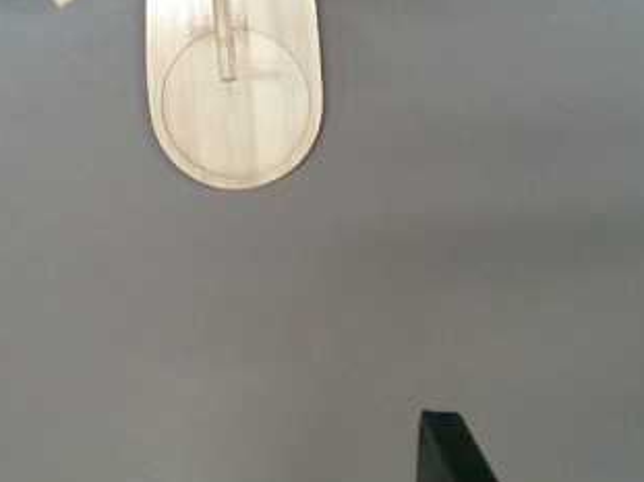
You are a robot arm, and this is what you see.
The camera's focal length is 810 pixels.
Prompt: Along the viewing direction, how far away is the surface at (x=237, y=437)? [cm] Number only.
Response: 69.9

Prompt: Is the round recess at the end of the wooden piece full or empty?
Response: Mostly empty

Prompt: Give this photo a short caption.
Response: Wooden board on a grey surface

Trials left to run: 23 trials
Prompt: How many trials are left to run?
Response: There are 23 trials left to run.

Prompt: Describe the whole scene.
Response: A pale wooden board with a rounded end and a circular groove lies at the top of the view on a plain grey surface. A thin wooden stick reaches over the circle, and a bit of something light-coloured shows at the top left edge. A dark gripper finger pokes in from the bottom, and the rest of the surface is bare.

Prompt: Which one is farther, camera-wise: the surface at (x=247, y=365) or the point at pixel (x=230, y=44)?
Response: surface at (x=247, y=365)

